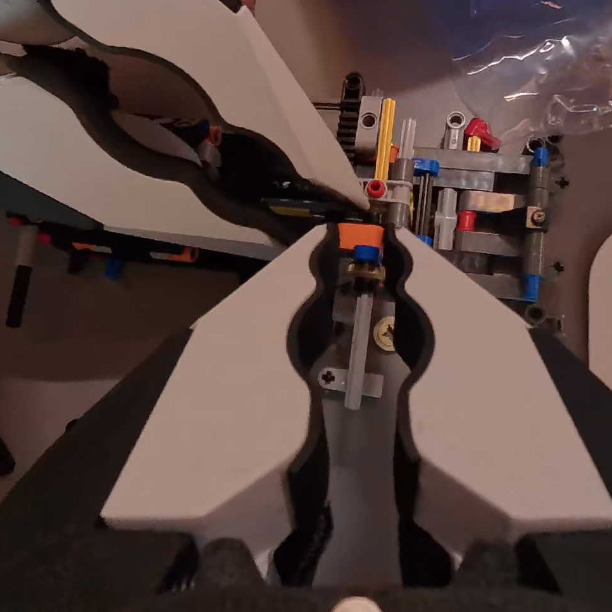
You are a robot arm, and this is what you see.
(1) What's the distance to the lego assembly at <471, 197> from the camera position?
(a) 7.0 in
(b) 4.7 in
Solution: a
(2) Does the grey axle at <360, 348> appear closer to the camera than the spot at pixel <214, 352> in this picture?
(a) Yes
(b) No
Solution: b
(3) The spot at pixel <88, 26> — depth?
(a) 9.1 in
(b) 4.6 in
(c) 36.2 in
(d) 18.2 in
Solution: b
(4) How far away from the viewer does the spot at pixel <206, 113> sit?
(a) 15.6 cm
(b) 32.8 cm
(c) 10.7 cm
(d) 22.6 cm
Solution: d
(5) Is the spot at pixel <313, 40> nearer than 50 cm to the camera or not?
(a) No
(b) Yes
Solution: b
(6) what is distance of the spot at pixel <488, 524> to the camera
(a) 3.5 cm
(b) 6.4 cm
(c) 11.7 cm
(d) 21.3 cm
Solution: b
